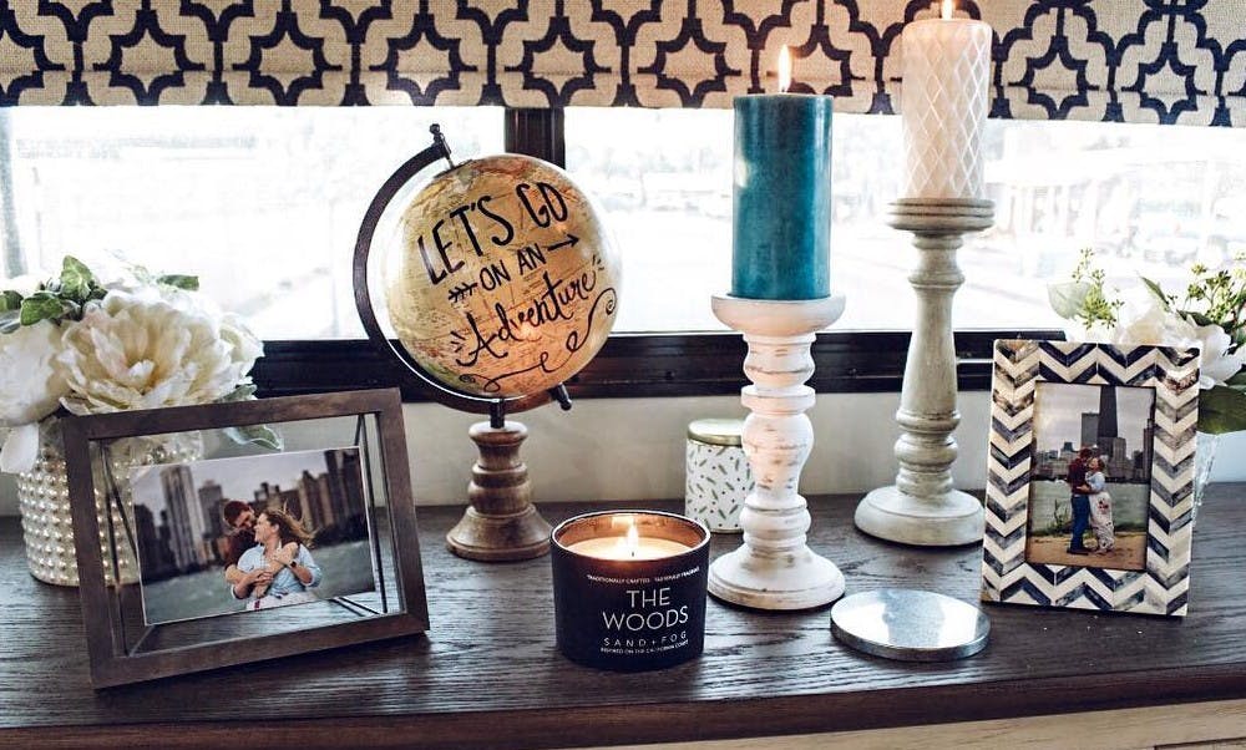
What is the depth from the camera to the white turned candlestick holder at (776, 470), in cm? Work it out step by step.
Edges: (778, 301), (778, 612)
True size across the line of sight ≈ 31.2 cm
Size in pixels = 612 - 301 = 311 px
Focal length ≈ 1080 px
Distance = focal length × true size / size in pixels = 1080 × 31.2 / 311 = 108.3 cm
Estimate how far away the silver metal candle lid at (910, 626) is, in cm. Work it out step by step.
Edges: (829, 625), (990, 625)
True size across the line of sight ≈ 15.2 cm
Size in pixels = 990 - 829 = 161 px
Distance = focal length × true size / size in pixels = 1080 × 15.2 / 161 = 102.0 cm
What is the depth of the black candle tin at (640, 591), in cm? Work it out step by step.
Edges: (630, 509), (630, 672)
True size across the line of sight ≈ 14.3 cm
Size in pixels = 672 - 509 = 163 px
Distance = focal length × true size / size in pixels = 1080 × 14.3 / 163 = 94.7 cm
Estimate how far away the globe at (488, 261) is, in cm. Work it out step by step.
Edges: (501, 154), (501, 398)
True size across the line of sight ≈ 24.1 cm
Size in pixels = 398 - 154 = 244 px
Distance = focal length × true size / size in pixels = 1080 × 24.1 / 244 = 106.7 cm
